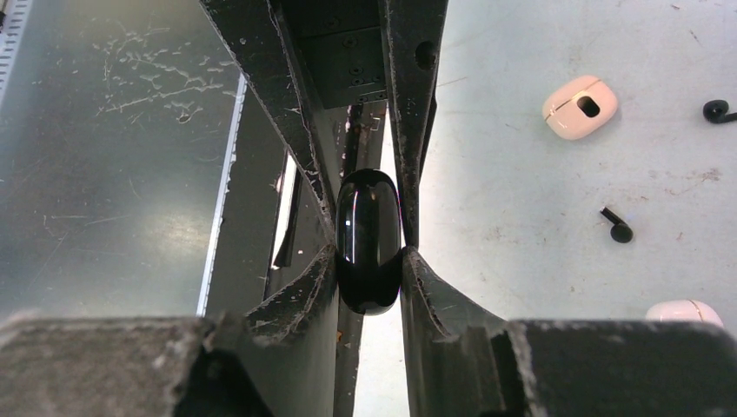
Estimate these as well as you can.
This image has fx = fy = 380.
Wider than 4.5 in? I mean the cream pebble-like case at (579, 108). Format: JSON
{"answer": false}
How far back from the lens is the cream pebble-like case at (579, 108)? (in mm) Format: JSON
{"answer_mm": 298}
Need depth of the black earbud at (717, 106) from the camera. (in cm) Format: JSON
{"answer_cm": 29.4}
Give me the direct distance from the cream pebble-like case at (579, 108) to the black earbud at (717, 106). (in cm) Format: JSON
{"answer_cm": 10.7}
